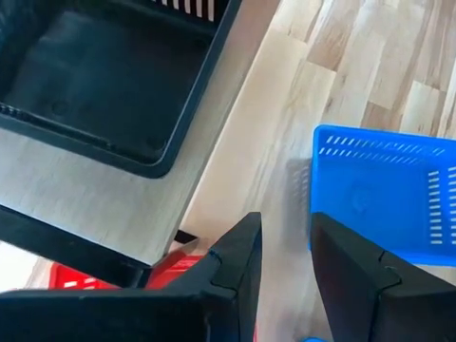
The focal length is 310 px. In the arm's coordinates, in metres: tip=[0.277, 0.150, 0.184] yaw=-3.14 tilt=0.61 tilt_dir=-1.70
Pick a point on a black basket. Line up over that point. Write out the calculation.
Black basket: pixel (81, 77)
Where the gripper would land: (254, 244)
Offset right in the picture ≈ -0.105 m
Offset up in the picture ≈ 0.083 m
Picture right, in the arm's axes = (cos(yaw), sin(yaw)) = (cos(-3.14), sin(-3.14)) = (-1.000, -0.002)
Picture up, in the arm's axes = (-sin(yaw), cos(yaw)) = (0.002, -1.000)
Move = offset right · picture right + offset up · picture up = -0.105 · (-1.000, -0.002) + 0.083 · (0.002, -1.000) = (0.105, -0.083) m
Goal = tip + move = (0.277, 0.150) + (0.105, -0.083) = (0.382, 0.067) m
Distance to move = √(0.105² + (-0.083)²) = 0.134 m
Lined up before moving (within 0.02 m)? 0.134 ≥ 0.02, so no
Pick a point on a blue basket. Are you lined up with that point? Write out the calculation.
Blue basket: pixel (395, 194)
Where the gripper would land: (254, 244)
Offset right in the picture ≈ 0.152 m
Offset up in the picture ≈ 0.053 m
Picture right, in the arm's axes = (cos(yaw), sin(yaw)) = (cos(-3.14), sin(-3.14)) = (-1.000, -0.002)
Picture up, in the arm's axes = (-sin(yaw), cos(yaw)) = (0.002, -1.000)
Move = offset right · picture right + offset up · picture up = 0.152 · (-1.000, -0.002) + 0.053 · (0.002, -1.000) = (-0.152, -0.053) m
Goal = tip + move = (0.277, 0.150) + (-0.152, -0.053) = (0.125, 0.097) m
Distance to move = √((-0.152)² + (-0.053)²) = 0.161 m
Lined up (within 0.02 m)? 0.161 ≥ 0.02, so no
